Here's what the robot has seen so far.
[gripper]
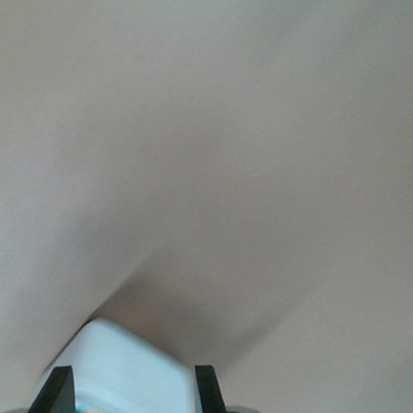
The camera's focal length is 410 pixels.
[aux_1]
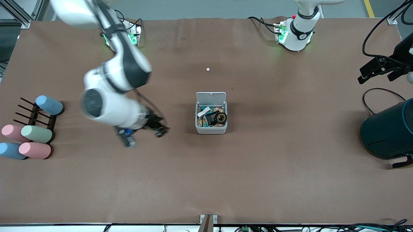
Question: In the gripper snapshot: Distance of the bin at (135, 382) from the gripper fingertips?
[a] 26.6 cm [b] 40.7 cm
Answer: [a]

